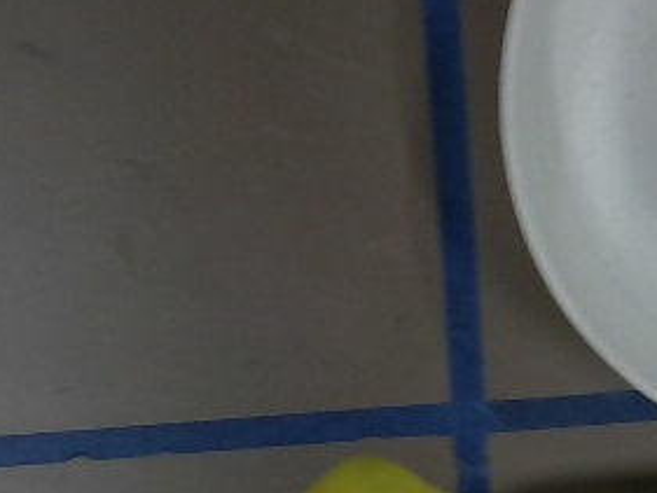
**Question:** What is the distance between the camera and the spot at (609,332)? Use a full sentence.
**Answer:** Seen from the camera, the spot at (609,332) lies at a depth of 287 millimeters.

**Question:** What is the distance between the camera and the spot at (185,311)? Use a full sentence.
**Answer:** Seen from the camera, the spot at (185,311) lies at a depth of 309 millimeters.

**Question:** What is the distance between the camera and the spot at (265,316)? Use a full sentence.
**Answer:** Seen from the camera, the spot at (265,316) lies at a depth of 309 millimeters.

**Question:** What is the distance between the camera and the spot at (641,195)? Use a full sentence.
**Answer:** Seen from the camera, the spot at (641,195) lies at a depth of 296 millimeters.

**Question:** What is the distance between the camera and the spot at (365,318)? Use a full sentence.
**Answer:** Seen from the camera, the spot at (365,318) lies at a depth of 310 millimeters.

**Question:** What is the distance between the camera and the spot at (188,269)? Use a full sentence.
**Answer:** Seen from the camera, the spot at (188,269) lies at a depth of 306 millimeters.

